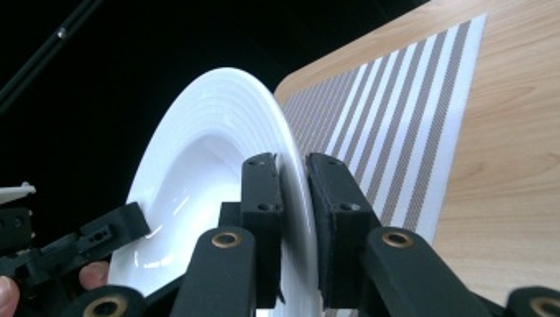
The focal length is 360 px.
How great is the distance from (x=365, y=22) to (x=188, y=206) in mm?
1410

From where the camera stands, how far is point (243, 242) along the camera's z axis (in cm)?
6.9

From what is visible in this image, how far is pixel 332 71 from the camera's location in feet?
1.67

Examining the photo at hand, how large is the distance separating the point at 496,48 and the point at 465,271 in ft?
0.63

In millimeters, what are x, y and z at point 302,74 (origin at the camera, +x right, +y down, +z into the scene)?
(36, -135, 581)

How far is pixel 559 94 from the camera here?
23.9cm

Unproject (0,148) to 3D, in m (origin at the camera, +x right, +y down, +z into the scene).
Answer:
(-0.726, -0.026, 0.886)

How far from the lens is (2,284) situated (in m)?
0.19

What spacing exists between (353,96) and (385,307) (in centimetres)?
37.7

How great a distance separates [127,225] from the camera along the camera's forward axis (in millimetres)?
218

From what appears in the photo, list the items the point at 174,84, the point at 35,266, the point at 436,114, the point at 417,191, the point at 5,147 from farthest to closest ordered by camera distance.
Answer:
1. the point at 174,84
2. the point at 5,147
3. the point at 436,114
4. the point at 417,191
5. the point at 35,266

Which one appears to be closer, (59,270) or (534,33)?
(59,270)

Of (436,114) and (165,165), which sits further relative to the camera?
(436,114)

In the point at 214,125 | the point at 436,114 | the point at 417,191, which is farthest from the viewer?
the point at 436,114

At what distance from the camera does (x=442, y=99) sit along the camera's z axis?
0.31 meters

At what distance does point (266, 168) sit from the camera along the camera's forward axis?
93mm

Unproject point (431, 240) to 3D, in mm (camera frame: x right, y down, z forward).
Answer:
(101, 55, 243)

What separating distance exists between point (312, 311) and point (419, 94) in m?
0.30

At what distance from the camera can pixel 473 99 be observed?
0.948 ft

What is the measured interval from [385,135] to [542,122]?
127 mm

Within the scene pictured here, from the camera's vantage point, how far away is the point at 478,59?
1.020ft

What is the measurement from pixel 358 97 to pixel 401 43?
80mm

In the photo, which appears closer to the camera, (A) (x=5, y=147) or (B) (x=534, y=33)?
(B) (x=534, y=33)
